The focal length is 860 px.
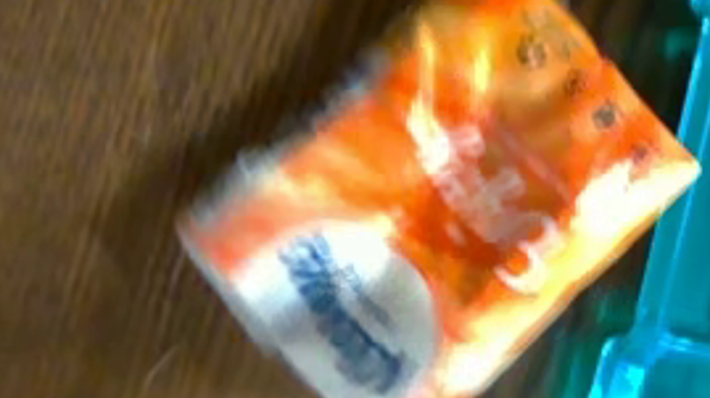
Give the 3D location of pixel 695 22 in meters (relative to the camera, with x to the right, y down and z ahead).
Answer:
(0.072, -0.037, 0.171)

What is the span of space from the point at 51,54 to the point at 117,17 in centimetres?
1.3

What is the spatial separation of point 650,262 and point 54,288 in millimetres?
112

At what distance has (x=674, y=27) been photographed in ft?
0.56

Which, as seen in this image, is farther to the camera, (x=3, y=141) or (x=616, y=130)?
(x=3, y=141)

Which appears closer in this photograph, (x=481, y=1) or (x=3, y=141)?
(x=481, y=1)

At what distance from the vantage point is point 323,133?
0.482 feet

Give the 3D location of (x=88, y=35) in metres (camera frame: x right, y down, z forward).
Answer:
(-0.048, -0.030, 0.164)

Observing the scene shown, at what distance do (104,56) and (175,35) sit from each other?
13 mm

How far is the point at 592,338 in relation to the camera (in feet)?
0.58

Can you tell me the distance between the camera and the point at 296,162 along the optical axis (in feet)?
0.49

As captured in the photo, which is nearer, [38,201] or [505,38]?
[505,38]

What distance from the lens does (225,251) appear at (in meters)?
0.15

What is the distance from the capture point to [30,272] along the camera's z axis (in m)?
0.17

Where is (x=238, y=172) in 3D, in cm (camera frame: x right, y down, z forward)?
(-1.9, -0.5, 15.3)

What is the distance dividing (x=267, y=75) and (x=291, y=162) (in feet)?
0.09

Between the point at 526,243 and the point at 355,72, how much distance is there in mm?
42

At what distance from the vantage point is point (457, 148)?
0.470ft

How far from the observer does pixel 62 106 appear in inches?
6.50

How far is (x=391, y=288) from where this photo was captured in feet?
0.49

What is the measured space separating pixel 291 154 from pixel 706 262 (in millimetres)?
76
